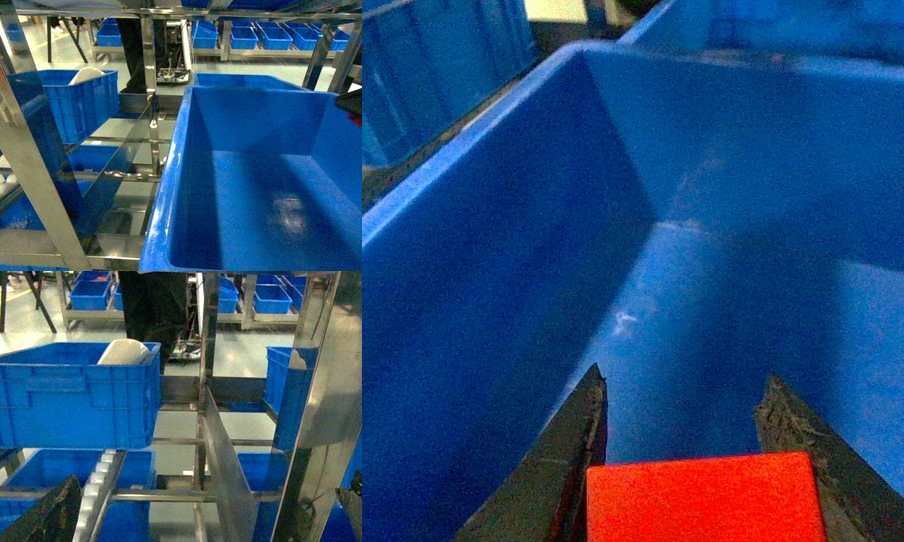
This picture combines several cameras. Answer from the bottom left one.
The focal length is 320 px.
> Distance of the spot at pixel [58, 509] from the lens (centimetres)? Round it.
Approx. 8 centimetres.
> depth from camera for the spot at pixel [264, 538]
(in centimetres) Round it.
Approx. 25 centimetres.
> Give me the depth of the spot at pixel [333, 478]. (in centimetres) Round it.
Approx. 20 centimetres.
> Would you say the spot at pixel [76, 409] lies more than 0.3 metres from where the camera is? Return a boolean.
True
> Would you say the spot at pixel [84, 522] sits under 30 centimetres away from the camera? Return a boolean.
False
